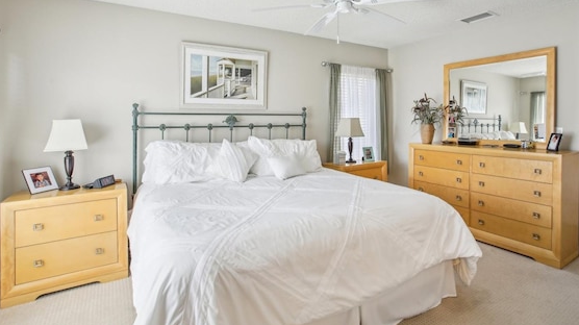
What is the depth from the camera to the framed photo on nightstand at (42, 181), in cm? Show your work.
Opposite edges: (25, 182), (54, 176)
True size parallel to the image plane ≈ 25.3 cm
Size in pixels = sqrt((54 - 25)^2 + (182 - 176)^2) = 30 px
Focal length ≈ 310 px
Depth = focal length * true size / size in pixels = 310 * 25.3 / 30 = 261.4 cm
